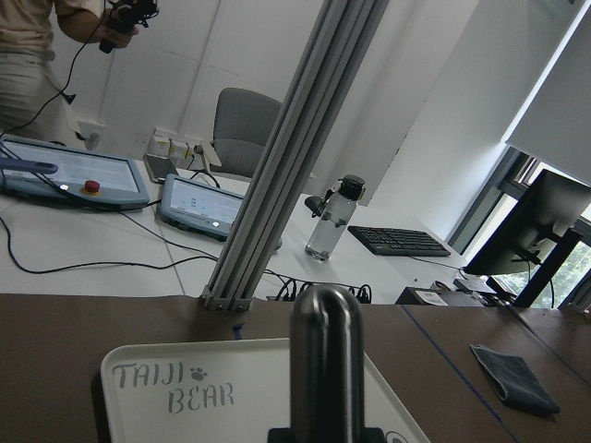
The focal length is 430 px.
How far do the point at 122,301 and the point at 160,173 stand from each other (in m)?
0.666

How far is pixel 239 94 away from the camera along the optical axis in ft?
6.703

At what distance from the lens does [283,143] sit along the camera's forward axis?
508mm

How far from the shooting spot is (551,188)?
1.076m

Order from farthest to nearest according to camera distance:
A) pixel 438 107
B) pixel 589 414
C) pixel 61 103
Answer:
pixel 438 107, pixel 61 103, pixel 589 414

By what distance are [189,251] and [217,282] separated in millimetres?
341

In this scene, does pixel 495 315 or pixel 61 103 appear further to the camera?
pixel 61 103

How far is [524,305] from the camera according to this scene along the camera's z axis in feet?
4.097

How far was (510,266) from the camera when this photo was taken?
48.44 inches

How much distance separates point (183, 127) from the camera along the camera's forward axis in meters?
2.496

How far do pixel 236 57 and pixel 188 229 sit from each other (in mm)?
1719

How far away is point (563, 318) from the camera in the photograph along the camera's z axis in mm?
1232

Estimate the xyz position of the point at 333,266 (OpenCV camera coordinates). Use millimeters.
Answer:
(100, 112, 1136)

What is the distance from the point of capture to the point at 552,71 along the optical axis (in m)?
2.591

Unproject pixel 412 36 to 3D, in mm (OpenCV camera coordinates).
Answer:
(643, -1038, 2373)

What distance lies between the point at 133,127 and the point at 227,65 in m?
0.627

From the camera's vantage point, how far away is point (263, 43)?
2442 millimetres

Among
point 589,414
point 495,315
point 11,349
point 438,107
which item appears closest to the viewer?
point 11,349

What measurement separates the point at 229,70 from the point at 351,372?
252.8 cm

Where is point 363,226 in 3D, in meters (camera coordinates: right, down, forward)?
(0.232, 0.009, 1.476)

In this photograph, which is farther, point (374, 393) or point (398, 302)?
point (398, 302)

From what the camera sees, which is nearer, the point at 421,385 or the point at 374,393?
the point at 374,393

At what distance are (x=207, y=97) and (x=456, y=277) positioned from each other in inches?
67.77
